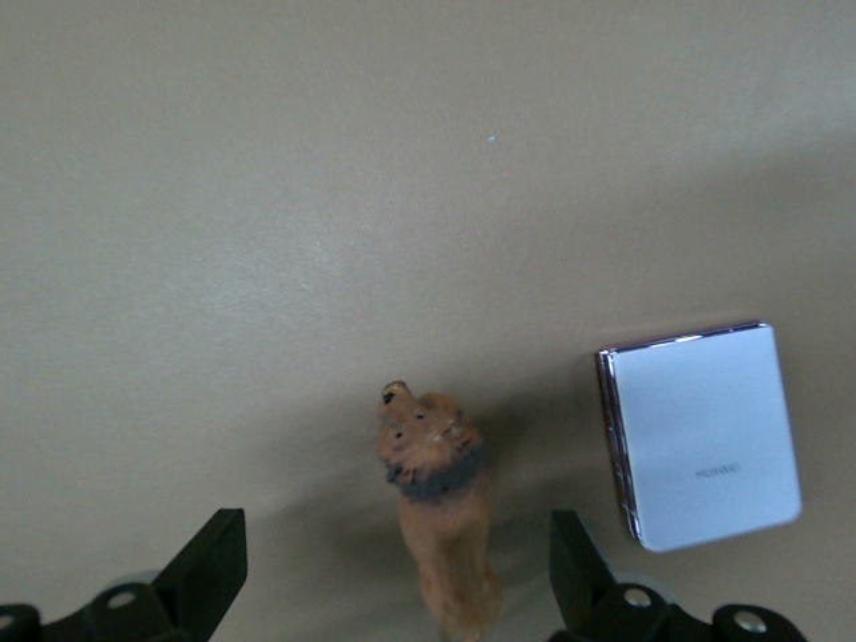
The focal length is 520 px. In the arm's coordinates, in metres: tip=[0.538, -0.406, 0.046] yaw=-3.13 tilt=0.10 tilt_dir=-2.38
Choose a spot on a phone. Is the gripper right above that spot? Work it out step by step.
Phone: pixel (693, 401)
Where the gripper would land: (399, 517)
Error right in the picture ≈ 0.112 m
Error up in the picture ≈ 0.032 m
Picture right, in the arm's axes = (cos(yaw), sin(yaw)) = (cos(-3.13), sin(-3.13)) = (-1.000, -0.012)
Picture up, in the arm's axes = (-sin(yaw), cos(yaw)) = (0.012, -1.000)
Move = error right · picture right + error up · picture up = 0.112 · (-1.000, -0.012) + 0.032 · (0.012, -1.000) = (-0.112, -0.033) m
Target = tip + move = (0.538, -0.406) + (-0.112, -0.033) = (0.426, -0.439) m
Length of the move = √((-0.112)² + (-0.033)²) = 0.117 m
Lined up (within 0.02 m)? 0.117 ≥ 0.02, so no
